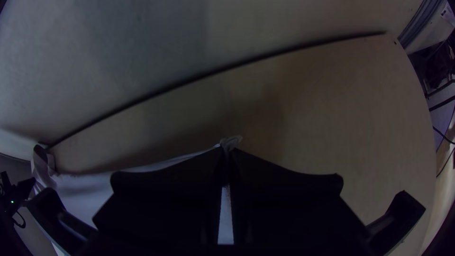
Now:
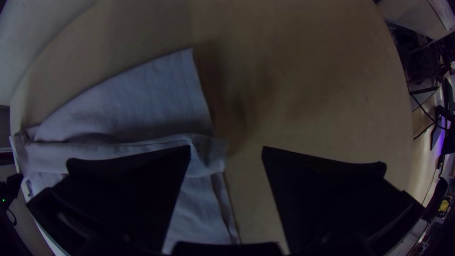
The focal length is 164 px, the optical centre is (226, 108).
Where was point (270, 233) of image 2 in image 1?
out of view
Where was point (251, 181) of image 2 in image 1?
out of view
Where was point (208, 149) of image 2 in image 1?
moved
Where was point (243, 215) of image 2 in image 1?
out of view
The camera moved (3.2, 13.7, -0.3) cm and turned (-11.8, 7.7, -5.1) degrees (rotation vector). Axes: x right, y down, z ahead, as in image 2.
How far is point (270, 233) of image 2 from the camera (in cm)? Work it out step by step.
Match in image 1: out of view, so can't triangulate
Estimated depth ~ 13.1 cm
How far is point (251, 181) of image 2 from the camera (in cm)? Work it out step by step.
Match in image 1: out of view, so can't triangulate
Estimated depth ~ 13.6 cm
